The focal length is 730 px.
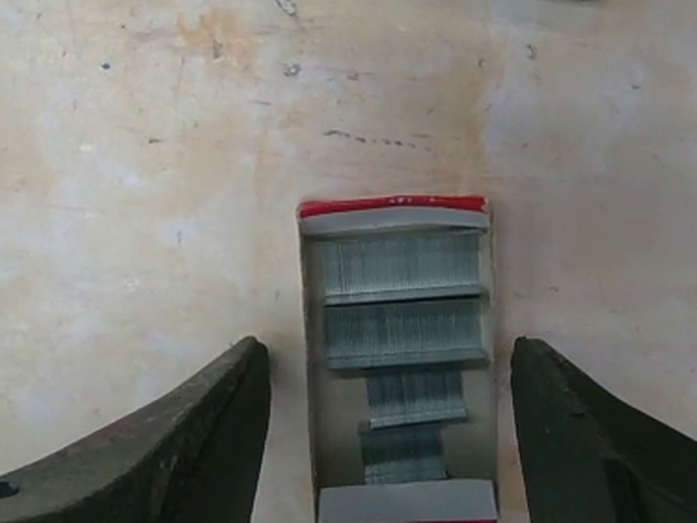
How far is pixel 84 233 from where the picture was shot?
15.1cm

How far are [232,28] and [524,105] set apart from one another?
5.9 cm

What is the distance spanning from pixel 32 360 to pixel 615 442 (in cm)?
11.9

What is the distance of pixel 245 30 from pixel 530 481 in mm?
101

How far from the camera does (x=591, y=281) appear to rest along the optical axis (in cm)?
14.9

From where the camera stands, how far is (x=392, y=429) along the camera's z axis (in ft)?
0.51

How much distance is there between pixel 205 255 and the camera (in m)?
0.15

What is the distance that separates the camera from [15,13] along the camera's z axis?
0.473 ft

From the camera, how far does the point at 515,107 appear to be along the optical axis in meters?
0.14

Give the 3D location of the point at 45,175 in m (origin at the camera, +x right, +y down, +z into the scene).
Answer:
(-0.059, -0.017, 0.149)

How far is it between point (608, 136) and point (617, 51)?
0.02 metres

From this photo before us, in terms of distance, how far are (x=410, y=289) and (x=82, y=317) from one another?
2.65 inches

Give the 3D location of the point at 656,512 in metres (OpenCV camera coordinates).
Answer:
(0.030, 0.024, 0.068)

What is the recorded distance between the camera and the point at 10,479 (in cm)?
8.4

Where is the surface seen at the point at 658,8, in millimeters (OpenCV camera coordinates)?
(62, -50, 139)

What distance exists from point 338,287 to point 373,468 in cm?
4.0

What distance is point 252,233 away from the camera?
15.0 cm

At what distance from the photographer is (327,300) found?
151 mm
